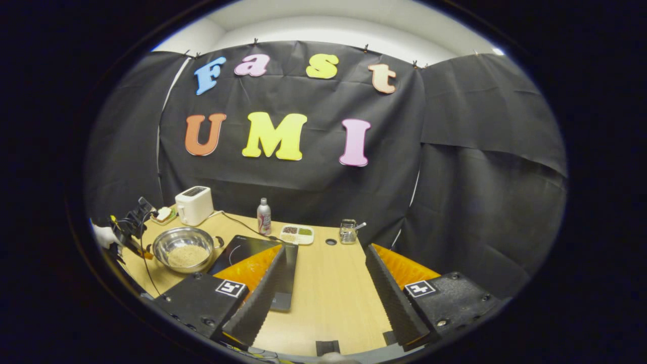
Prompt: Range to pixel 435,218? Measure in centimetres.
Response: ~69.8cm

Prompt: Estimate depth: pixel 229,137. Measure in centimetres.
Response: ~82.1cm

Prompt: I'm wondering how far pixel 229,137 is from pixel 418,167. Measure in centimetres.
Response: ~115.9cm

